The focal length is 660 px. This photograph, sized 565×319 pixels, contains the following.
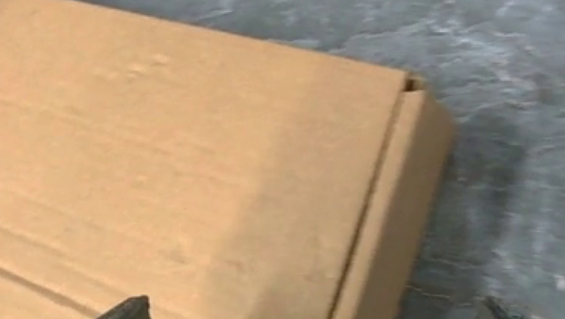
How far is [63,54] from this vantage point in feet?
0.718

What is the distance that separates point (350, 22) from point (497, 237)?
0.090 meters

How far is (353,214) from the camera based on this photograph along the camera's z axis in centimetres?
16.7

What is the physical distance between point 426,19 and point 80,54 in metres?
0.113

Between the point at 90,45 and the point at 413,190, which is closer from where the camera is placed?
the point at 413,190

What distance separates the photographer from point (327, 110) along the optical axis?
17.6 centimetres

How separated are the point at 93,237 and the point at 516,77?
139 mm

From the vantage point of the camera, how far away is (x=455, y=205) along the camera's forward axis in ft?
0.685

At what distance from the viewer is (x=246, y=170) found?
0.183 meters

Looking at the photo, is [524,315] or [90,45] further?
[90,45]

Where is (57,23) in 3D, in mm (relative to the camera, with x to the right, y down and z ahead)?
(-72, -43, 222)

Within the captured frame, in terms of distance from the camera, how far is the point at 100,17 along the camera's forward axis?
0.215 meters

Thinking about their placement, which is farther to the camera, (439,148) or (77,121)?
(77,121)

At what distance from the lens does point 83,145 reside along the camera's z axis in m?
0.208

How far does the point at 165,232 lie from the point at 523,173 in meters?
0.110

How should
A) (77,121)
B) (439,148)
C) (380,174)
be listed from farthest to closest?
(77,121)
(439,148)
(380,174)

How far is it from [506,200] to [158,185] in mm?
106

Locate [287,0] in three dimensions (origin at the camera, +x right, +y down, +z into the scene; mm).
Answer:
(2, -57, 248)

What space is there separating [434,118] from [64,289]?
120mm

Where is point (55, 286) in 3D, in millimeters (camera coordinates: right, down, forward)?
(-69, 39, 201)

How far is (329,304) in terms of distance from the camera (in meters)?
0.165

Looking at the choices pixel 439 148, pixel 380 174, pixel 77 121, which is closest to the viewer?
pixel 380 174

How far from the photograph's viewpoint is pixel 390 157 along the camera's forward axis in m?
0.167
